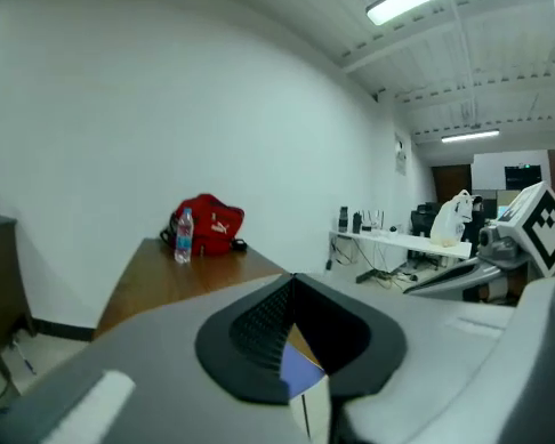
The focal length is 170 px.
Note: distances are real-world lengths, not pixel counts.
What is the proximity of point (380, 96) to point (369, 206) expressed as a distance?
5.834ft

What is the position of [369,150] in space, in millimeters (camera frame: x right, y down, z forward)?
(1202, -912, 1934)

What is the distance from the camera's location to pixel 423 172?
359.1 cm

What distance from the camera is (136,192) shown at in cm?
79.8

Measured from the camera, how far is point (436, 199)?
4077 millimetres

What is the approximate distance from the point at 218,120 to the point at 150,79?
0.508 m

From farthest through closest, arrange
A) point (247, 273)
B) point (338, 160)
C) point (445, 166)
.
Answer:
1. point (445, 166)
2. point (338, 160)
3. point (247, 273)

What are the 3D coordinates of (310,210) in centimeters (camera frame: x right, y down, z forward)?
(28.2, -9.6, 147.5)

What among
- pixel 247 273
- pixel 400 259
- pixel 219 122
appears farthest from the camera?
pixel 400 259

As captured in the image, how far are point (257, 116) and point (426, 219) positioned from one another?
3111mm

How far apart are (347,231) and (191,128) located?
1.606 meters

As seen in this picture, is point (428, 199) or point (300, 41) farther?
point (428, 199)

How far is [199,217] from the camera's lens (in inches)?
32.59

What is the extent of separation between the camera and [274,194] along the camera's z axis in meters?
1.263

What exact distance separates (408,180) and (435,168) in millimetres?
3179

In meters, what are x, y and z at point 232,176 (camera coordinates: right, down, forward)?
(-0.296, -0.292, 1.074)

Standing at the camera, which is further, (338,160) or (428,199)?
(428,199)

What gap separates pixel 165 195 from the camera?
88.4cm

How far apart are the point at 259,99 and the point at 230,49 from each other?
1.509 ft

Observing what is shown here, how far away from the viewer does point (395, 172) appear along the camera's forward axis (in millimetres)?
2023

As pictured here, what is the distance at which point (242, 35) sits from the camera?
0.871 m

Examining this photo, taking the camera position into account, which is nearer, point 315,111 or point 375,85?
point 315,111

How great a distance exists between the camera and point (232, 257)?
820mm
